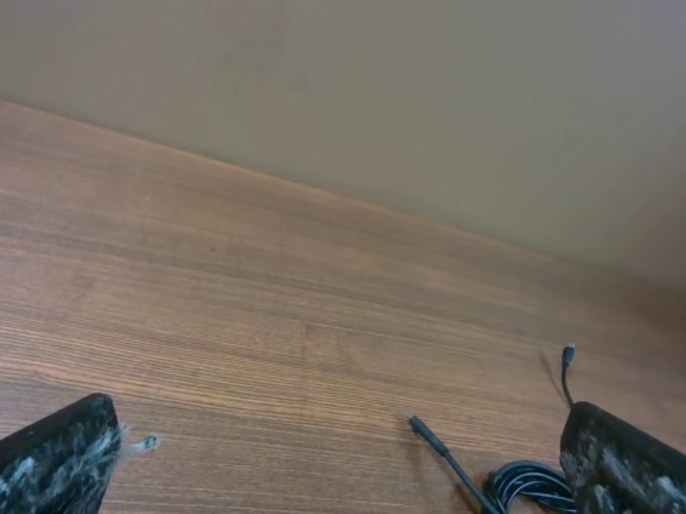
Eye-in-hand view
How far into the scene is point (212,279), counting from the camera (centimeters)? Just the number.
39.2

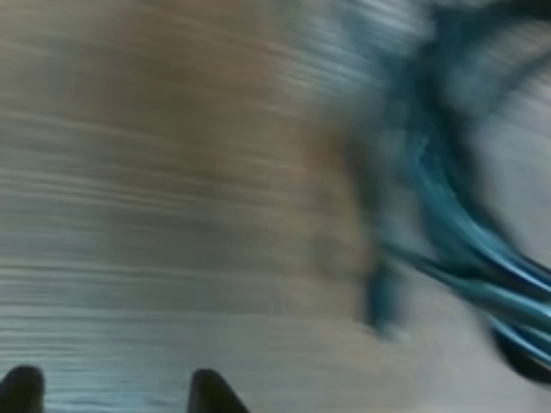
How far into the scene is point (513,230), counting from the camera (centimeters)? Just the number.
30.9

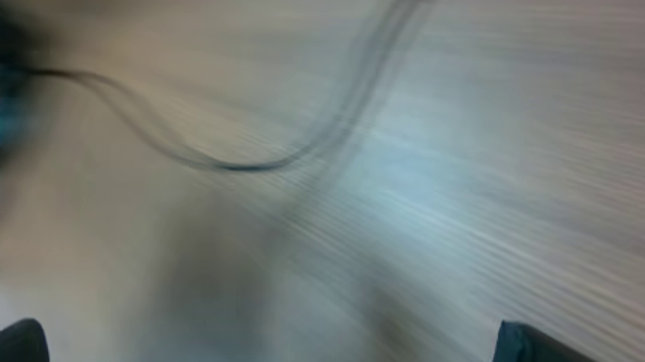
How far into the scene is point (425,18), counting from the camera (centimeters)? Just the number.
23.6

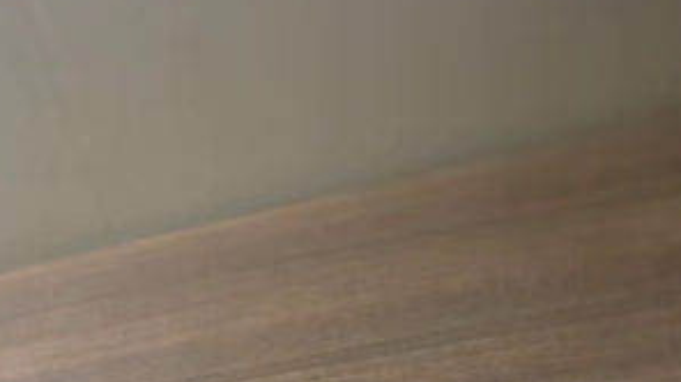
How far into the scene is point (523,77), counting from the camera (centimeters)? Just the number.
60.0

